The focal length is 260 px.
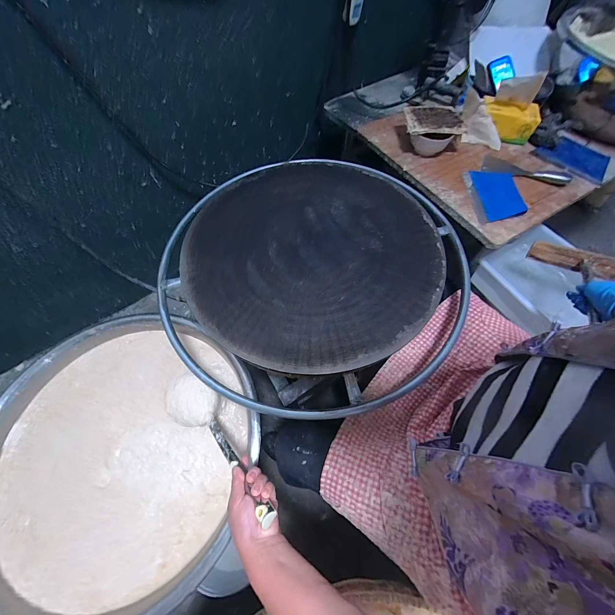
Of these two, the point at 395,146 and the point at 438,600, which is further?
the point at 395,146

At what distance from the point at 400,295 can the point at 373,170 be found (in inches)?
16.26

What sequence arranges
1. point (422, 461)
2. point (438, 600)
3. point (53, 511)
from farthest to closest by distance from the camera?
point (53, 511) → point (438, 600) → point (422, 461)

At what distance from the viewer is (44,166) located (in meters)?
0.67

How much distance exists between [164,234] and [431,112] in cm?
95.5

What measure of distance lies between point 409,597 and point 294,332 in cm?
46.7

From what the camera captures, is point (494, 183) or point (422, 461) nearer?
point (422, 461)

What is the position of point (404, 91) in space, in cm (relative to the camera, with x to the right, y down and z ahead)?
(32.3, -72.3, 87.3)

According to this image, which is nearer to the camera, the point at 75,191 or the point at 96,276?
the point at 75,191

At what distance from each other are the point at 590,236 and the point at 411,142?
4.016 feet

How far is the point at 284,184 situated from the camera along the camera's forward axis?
2.258ft

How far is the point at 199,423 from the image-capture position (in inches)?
22.15

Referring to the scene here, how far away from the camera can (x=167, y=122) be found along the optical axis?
765 millimetres

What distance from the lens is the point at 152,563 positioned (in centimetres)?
48.4

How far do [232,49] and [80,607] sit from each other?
52.95 inches

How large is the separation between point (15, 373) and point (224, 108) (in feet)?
4.11

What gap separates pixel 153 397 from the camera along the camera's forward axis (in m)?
0.62

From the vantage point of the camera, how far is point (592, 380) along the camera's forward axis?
22.0 centimetres

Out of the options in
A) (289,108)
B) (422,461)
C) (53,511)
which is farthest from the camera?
(289,108)

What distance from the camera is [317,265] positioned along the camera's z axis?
56.0cm

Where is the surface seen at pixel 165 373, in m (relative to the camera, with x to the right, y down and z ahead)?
(-0.360, 0.167, 0.660)

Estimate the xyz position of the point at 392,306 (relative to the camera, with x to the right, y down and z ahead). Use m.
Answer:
(0.168, -0.002, 0.515)

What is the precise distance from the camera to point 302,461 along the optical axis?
0.48 metres
